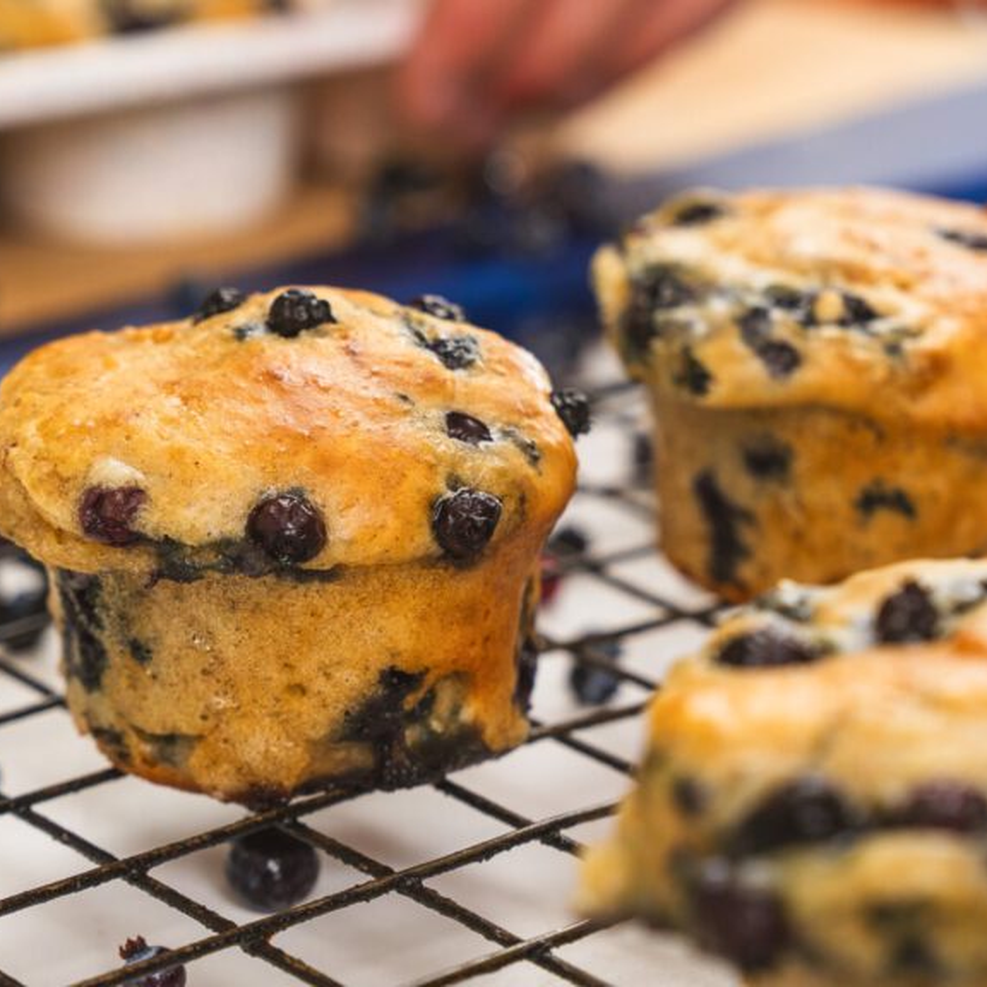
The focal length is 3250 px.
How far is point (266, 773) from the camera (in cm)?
40.2
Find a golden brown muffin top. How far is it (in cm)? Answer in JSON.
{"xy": [275, 441], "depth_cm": 38.4}
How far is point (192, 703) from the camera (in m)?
0.40
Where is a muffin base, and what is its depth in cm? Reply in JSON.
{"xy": [300, 674], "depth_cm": 39.7}
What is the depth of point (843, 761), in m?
0.32
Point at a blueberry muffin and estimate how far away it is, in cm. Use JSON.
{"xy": [287, 537], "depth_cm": 37.8}
